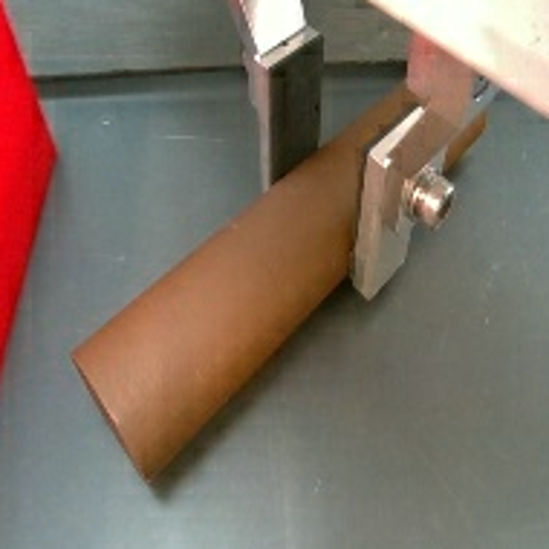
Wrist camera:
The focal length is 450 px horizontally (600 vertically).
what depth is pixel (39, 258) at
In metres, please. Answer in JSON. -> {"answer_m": 0.158}
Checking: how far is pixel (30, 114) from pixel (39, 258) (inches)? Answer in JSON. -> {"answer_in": 1.6}
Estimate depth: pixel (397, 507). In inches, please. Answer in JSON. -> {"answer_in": 4.3}
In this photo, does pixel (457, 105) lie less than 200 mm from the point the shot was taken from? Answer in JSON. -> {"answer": true}
